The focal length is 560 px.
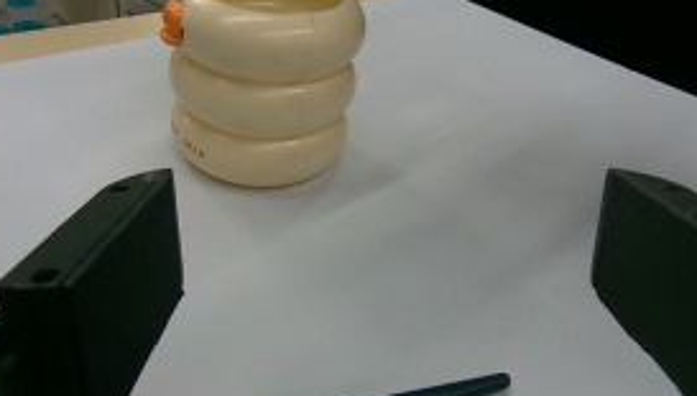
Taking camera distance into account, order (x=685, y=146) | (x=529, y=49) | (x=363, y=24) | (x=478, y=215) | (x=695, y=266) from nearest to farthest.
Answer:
(x=695, y=266)
(x=363, y=24)
(x=478, y=215)
(x=685, y=146)
(x=529, y=49)

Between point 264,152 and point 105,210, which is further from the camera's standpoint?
point 264,152

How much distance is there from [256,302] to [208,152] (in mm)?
90

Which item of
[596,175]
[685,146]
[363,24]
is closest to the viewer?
[363,24]

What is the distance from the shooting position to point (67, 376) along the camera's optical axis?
0.065 meters

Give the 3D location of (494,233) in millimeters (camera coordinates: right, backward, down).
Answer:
(80, -307, 19)

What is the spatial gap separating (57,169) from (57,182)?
1.1 cm

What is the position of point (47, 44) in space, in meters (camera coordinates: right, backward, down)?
(-0.249, -0.447, -0.127)

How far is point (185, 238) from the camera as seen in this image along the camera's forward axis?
26.9cm

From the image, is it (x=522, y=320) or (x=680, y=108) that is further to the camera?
(x=680, y=108)

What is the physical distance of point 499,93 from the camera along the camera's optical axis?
45.3cm

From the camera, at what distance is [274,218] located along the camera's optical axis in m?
0.290

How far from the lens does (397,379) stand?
0.738 ft

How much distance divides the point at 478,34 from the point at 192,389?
46.3 cm

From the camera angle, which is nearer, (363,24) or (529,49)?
(363,24)

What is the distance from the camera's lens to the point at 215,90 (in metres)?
0.267

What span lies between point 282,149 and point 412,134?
4.86 inches

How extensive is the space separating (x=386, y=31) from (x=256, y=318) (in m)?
0.366

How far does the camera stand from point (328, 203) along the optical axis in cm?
30.7

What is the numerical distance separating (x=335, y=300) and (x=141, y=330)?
17.5 cm

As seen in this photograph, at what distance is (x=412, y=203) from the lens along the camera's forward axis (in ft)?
1.044

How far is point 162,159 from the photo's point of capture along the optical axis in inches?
12.46

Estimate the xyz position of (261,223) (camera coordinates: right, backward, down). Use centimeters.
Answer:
(-4.5, -28.6, 1.3)
